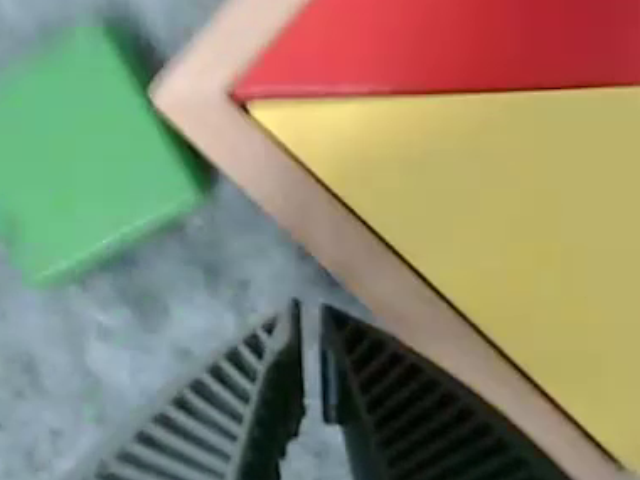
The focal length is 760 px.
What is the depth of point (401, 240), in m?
0.131
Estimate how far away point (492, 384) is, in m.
0.133
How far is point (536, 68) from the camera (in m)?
0.125
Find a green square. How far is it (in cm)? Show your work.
Position in the image: (64, 149)
Opposite edges: (25, 57), (131, 242)
Size in pixels = √((131 - 25)² + (242 - 57)²) = 213 px
Actual size ≈ 3.6 cm
Depth = focal length × actual size / size in pixels = 760 × 3.6 / 213 = 12.8 cm
